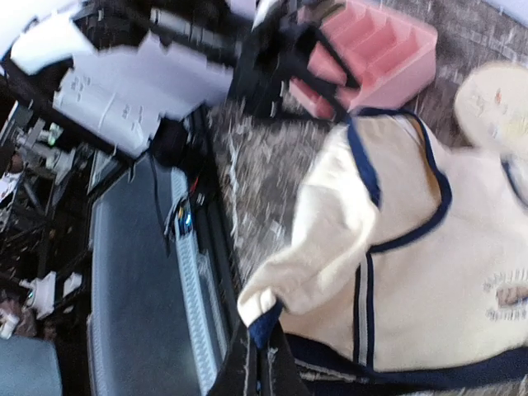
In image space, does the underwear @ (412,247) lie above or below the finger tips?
The underwear @ (412,247) appears above the finger tips in the shot.
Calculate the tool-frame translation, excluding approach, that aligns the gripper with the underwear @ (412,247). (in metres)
Shift 0.175 m to the right and 0.085 m down.
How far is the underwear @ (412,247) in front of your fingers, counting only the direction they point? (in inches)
The underwear @ (412,247): 6.7 in.
